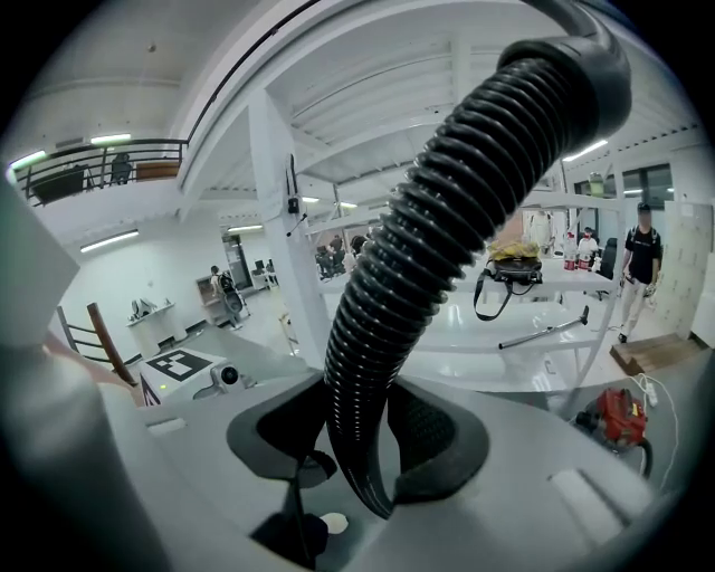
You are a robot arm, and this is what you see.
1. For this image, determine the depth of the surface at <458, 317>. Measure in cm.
118 cm
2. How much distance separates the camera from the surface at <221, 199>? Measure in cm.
245 cm
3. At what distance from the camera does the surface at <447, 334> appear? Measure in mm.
1037 mm
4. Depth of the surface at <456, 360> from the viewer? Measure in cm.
135 cm
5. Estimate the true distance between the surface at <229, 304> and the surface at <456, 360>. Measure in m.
3.85 m
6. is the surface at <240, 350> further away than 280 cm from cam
No
